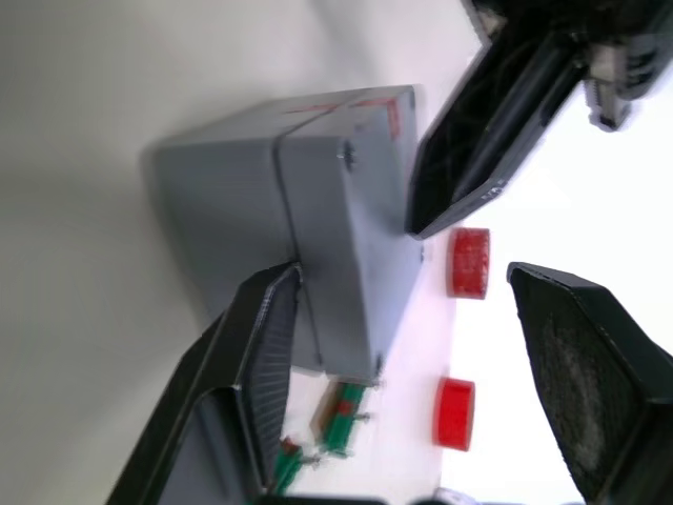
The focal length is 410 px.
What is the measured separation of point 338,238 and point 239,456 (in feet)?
0.163

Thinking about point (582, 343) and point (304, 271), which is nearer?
point (582, 343)

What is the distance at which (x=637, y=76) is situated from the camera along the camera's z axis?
0.106 metres

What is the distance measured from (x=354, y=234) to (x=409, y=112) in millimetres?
67

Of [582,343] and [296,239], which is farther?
[296,239]

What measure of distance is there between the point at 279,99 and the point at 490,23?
0.251 ft

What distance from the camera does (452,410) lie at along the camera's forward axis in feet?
1.811

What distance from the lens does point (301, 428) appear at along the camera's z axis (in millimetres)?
203

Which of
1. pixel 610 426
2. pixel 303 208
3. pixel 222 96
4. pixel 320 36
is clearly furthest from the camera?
pixel 320 36

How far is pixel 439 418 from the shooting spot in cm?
57.5

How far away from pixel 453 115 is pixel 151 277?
9.1 centimetres

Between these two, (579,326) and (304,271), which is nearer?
(579,326)

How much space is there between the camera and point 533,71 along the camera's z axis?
106mm

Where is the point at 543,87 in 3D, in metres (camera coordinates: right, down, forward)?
(0.055, -0.043, 0.109)

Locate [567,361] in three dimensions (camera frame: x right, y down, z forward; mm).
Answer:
(41, 20, 73)

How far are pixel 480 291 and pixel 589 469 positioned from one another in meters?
0.547

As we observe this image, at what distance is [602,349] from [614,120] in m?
0.103

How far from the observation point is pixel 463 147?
0.356 feet

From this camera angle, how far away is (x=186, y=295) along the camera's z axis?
0.382 feet

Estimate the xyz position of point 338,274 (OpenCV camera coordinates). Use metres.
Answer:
(0.000, 0.006, 0.101)

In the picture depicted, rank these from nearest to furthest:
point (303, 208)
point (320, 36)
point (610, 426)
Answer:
point (610, 426) < point (303, 208) < point (320, 36)

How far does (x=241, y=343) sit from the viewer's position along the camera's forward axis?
0.066 meters

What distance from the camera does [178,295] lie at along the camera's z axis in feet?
0.372
